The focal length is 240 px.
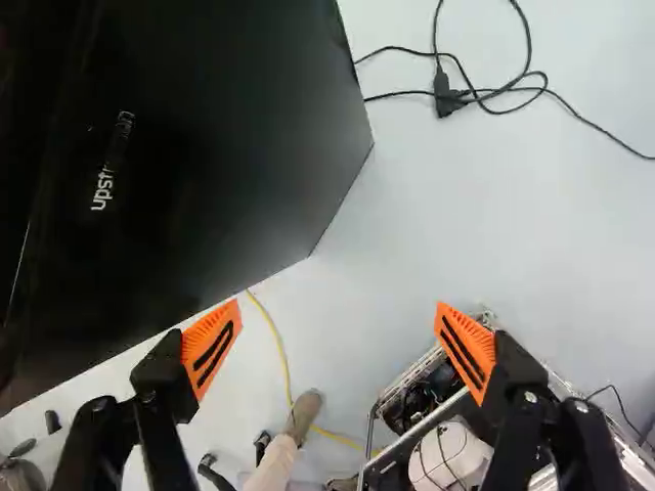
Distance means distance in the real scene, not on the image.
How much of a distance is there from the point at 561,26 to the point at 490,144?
1.196 ft

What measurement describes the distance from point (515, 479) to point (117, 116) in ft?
0.883

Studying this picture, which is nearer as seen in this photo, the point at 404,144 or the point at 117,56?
the point at 117,56

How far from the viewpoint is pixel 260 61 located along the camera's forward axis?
0.229 meters

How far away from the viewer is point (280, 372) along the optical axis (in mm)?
1026

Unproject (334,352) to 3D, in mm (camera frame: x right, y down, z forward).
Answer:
(-13, 381, 959)

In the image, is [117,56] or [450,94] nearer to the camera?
[117,56]

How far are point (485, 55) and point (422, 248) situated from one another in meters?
0.603

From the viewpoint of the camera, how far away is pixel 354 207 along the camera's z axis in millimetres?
855

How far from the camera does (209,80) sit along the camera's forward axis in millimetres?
196

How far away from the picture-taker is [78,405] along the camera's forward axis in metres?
1.366

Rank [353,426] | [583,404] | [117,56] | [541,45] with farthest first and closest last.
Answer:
[353,426] → [541,45] → [117,56] → [583,404]

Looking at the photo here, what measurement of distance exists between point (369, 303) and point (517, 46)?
90.8 centimetres

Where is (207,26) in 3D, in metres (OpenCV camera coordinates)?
(-0.092, -0.162, 0.169)

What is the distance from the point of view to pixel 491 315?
70.9 centimetres

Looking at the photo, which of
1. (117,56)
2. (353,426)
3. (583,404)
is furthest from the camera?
(353,426)

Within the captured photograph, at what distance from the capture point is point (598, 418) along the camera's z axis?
0.093 m

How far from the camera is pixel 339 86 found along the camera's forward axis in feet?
1.273

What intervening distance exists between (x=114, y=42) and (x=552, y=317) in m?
1.098

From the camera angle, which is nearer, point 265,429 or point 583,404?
point 583,404

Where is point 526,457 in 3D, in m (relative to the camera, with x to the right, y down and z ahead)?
(0.066, 0.071, 0.083)

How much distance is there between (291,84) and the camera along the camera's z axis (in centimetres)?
28.7

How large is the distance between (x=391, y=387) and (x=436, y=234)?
1.801 feet
